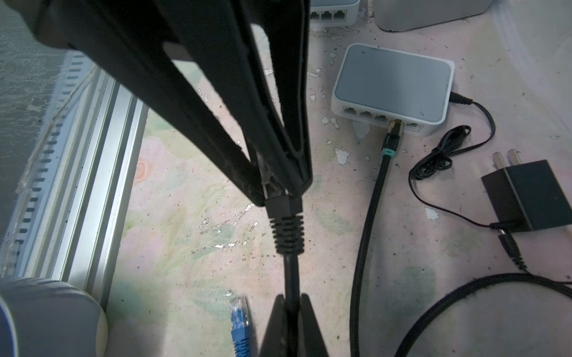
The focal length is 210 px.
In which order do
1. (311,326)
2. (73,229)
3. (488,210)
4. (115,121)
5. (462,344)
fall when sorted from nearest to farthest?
(311,326)
(462,344)
(488,210)
(73,229)
(115,121)

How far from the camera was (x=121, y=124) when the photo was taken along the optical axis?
258 mm

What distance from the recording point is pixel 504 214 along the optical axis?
0.170 metres

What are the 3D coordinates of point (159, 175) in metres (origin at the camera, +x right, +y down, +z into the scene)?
(-0.140, -0.002, 0.230)

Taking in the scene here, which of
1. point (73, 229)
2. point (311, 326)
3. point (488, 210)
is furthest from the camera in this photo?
point (73, 229)

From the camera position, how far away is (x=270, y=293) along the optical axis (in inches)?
7.15

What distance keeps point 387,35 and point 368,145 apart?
5.29 inches

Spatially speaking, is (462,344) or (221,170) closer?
(221,170)

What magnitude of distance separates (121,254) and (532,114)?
43.0 cm

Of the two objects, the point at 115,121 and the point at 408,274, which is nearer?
the point at 408,274

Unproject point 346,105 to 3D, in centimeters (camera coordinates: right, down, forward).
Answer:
(6.1, -6.7, 20.6)

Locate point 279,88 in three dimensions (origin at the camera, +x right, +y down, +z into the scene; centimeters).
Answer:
(-0.2, -3.3, 8.2)

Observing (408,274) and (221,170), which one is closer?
(221,170)

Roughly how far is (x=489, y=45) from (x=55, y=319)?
1.506 ft

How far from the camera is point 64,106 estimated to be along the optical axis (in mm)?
273

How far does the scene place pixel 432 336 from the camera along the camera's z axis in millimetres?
158

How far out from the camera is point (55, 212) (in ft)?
0.758

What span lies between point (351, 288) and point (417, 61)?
0.213m

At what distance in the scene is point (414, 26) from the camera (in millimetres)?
241

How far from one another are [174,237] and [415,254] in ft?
0.747

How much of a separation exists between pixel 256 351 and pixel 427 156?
8.69 inches

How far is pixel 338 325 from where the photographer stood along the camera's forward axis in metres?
0.168

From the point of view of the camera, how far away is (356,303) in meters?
0.161
